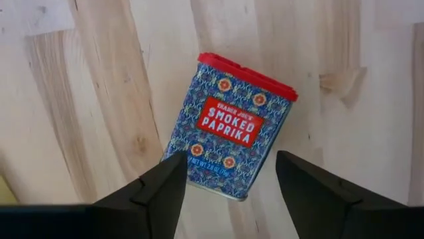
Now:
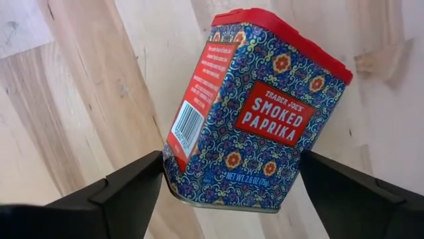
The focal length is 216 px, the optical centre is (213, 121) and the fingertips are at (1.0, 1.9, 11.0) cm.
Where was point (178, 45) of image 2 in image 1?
[177, 46]
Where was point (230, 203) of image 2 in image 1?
[194, 181]
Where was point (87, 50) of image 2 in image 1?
[101, 40]
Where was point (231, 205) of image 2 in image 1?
[195, 182]
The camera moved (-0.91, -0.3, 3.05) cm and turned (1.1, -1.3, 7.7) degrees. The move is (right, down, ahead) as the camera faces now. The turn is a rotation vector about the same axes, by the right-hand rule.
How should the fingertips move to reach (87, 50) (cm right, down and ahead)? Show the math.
Same point in image 1: (101, 40)
Lens distortion: small
Corrected for the turn = (101, 40) rotated by (-1.1, 1.3, -7.7) degrees = (98, 61)
Disparity in x = 98 − 87 = 11 px
Pixels from centre = 98 − 213 = -115 px
Depth = (focal length × move right − pixels from centre × move ahead) / disparity = (216 × (-0.91) − (-115) × 3.05) / 11 = (-196.56 − (-350.75)) / 11 = 154.19 / 11 = 14.0 cm
Right of the camera ≈ -8.3 cm
Down from the camera ≈ -4.7 cm
From the fingertips = (right, down, depth) − fingertips = (-8.3, -4.7, 14.0) − (1.0, 1.9, 11.0) = (-9.3, -6.6, 3.0) cm
Between the fingers? no
